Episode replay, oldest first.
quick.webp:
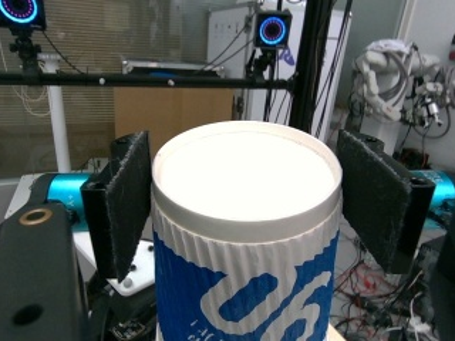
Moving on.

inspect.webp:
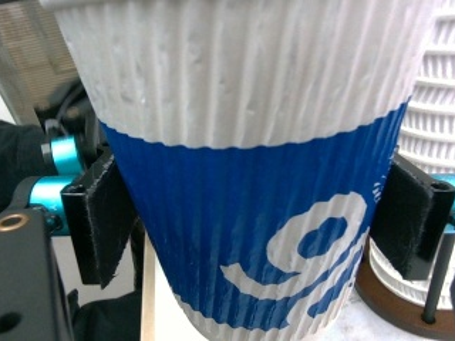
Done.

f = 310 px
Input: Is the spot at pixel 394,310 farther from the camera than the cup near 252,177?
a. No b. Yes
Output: b
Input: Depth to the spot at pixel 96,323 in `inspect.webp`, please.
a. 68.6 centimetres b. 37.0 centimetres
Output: b
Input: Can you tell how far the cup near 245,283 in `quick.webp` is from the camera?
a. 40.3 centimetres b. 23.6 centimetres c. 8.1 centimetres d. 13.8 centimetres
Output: c
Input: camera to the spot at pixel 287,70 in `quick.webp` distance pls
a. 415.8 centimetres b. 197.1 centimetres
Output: b
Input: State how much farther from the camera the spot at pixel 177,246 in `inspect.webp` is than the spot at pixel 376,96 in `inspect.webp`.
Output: 2.0 centimetres
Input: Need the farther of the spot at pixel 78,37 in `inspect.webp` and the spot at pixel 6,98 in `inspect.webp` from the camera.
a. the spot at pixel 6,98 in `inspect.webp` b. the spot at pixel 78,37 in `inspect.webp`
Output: a
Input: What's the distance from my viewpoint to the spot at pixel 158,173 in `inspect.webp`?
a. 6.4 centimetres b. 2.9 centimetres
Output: a
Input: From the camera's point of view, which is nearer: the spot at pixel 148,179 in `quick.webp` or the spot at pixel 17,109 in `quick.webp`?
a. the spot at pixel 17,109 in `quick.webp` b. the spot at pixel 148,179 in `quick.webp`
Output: b
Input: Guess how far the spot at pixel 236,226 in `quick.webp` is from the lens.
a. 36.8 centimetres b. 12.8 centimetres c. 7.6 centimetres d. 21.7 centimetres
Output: c
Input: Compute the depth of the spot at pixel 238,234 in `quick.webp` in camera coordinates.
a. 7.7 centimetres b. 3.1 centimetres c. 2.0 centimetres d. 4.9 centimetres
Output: a
